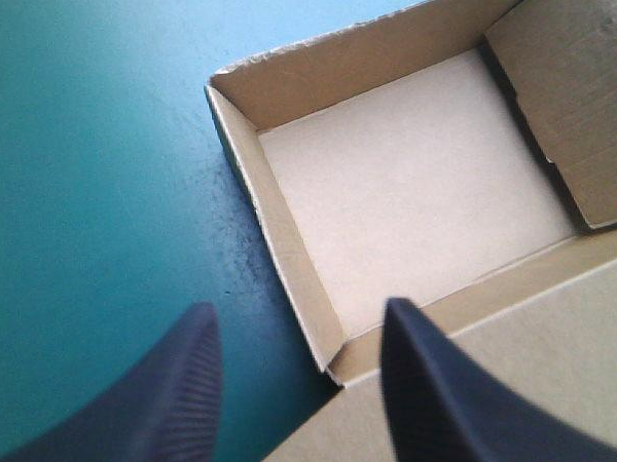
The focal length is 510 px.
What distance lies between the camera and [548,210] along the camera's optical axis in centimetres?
40.3

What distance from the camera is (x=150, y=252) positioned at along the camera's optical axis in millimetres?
378

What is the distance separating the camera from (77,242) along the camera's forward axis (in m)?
0.37

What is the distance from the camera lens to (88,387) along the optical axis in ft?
1.17

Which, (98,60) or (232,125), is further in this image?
(98,60)

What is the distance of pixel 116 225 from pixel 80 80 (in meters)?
0.12

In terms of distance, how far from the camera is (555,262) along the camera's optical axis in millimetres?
338

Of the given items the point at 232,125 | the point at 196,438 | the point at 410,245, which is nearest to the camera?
the point at 196,438

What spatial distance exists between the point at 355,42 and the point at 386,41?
0.099 feet

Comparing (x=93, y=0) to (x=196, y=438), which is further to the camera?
(x=93, y=0)

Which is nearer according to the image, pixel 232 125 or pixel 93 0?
pixel 232 125

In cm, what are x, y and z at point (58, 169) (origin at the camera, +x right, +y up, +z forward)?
(-19.0, 4.7, 38.2)

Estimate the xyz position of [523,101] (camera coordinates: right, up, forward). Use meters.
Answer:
(0.167, 0.102, 0.398)

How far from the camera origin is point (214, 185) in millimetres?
390

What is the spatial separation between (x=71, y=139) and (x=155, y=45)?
0.10 m

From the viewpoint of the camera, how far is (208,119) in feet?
1.31

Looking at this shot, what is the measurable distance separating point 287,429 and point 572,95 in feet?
1.00

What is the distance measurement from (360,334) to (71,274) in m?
0.21

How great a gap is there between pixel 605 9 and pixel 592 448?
1.075 feet

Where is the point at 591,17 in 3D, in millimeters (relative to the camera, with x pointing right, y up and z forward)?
(178, 134, 320)

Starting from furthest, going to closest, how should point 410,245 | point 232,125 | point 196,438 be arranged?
point 410,245
point 232,125
point 196,438

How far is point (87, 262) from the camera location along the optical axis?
1.221 feet

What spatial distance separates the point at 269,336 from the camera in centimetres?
37.3
